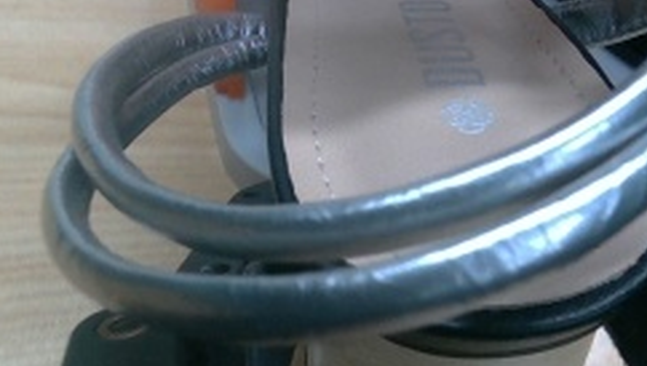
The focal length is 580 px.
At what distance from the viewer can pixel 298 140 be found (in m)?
0.088

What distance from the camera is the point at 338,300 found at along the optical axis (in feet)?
0.213

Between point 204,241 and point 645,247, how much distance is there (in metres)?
0.060

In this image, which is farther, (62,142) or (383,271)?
(62,142)

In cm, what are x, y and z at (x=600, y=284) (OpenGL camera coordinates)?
(3.7, -1.4, -7.3)

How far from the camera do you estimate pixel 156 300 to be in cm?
7.3

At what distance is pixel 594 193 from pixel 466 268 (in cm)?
1.8

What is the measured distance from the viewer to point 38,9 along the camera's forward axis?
6.87 inches

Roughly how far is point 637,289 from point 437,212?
0.034 meters

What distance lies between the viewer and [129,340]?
0.073 m

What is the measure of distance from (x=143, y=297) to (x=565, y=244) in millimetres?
51

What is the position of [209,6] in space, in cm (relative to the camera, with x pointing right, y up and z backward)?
(-2.3, 3.7, -13.2)

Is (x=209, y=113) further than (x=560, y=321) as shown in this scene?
Yes

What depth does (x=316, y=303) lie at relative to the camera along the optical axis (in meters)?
0.066

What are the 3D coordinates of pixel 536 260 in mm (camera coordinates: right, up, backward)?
(24, -9, -64)

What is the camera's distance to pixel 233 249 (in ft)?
0.243

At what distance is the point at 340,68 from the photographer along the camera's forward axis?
3.90 inches

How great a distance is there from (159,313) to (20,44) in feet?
0.397

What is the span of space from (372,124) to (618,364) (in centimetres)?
9.4

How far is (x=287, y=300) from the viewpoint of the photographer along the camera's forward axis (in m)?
0.067

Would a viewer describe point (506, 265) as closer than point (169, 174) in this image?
Yes
